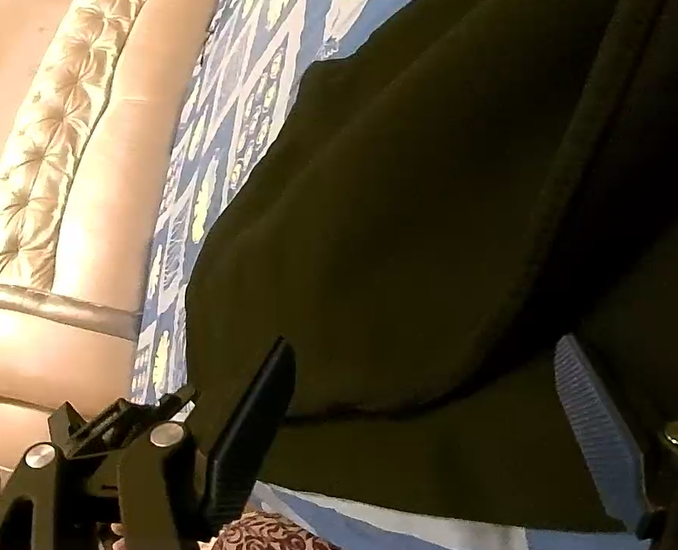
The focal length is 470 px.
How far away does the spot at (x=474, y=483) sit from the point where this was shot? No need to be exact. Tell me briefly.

The scene depth at the spot at (x=474, y=483) is 14 cm.

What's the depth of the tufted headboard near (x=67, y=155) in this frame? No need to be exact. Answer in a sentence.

The z-distance from the camera to the tufted headboard near (x=67, y=155) is 118 cm.

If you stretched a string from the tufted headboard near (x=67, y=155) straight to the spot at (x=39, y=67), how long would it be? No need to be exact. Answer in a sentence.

The actual distance between the tufted headboard near (x=67, y=155) and the spot at (x=39, y=67) is close to 45 cm.

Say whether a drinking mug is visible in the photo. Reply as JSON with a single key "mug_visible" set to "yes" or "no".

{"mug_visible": "no"}

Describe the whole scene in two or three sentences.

A large dark piece of fabric lies over a blue, white and yellow patterned sheet on what looks like a bed. A shiny cream-coloured padded panel with tufting is at the upper left. Two gripper jaws reach in from the bottom of the view, and a bit of brown patterned cloth shows at the bottom edge.

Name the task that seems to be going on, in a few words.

Handling or folding dark cloth

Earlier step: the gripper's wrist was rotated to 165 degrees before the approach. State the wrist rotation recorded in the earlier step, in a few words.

165 degrees

